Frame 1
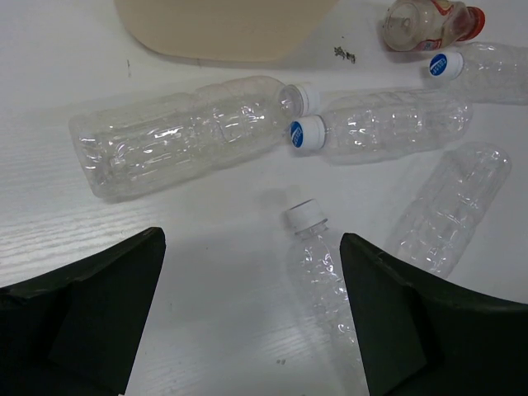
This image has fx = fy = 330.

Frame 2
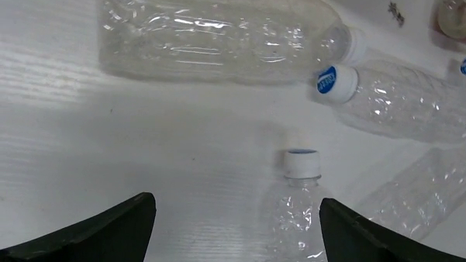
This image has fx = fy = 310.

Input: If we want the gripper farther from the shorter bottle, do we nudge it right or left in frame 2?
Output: left
